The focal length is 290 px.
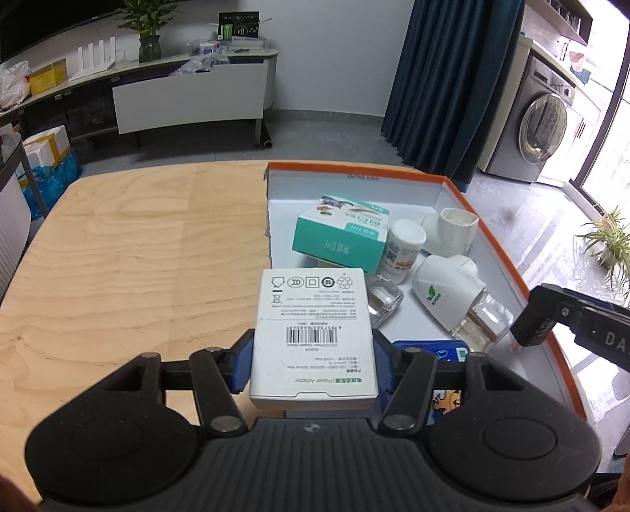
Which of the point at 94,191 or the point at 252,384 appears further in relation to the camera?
the point at 94,191

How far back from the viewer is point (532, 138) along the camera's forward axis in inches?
51.99

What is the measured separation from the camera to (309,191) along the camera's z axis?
331 millimetres

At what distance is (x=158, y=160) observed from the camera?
111.0cm

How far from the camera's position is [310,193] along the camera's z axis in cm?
33.4

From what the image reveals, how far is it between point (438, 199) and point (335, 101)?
1.459m

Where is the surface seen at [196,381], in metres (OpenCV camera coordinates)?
(-0.035, 0.034, 0.079)

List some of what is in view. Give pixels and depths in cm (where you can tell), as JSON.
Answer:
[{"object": "white pill bottle", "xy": [402, 246], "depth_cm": 23.3}, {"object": "TV cabinet", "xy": [189, 95], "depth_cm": 89.4}, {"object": "washing machine", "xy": [543, 126], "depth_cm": 127.3}, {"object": "wooden table", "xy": [138, 244], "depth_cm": 26.5}, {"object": "clear case", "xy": [384, 303]}, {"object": "blue pack", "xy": [429, 349]}]

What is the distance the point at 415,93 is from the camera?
119.4 cm

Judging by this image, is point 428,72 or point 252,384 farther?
point 428,72

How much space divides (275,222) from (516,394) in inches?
10.94

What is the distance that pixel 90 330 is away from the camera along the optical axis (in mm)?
193

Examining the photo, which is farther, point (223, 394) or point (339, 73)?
point (339, 73)

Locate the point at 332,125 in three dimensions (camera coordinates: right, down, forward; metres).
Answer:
(0.107, -0.851, 1.579)

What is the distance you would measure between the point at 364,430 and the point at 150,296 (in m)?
0.229

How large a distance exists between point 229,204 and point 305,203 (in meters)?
0.089

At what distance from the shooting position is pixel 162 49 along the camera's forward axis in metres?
1.005

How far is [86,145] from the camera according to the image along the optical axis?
3.520 feet
